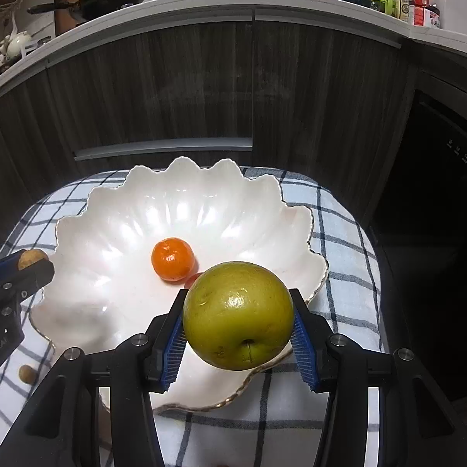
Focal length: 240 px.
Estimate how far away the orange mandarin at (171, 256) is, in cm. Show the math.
Physical span ≈ 4.4 cm
Edge pixels: (163, 240), (182, 279)
Span in the image = √((182 − 163)² + (279 − 240)²) = 43 px
Distance = focal length × physical span ÷ span in the image = 240 × 4.4 ÷ 43 = 24.6 cm
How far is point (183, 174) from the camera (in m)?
0.298
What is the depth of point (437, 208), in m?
0.376
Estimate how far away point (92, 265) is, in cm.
24.4
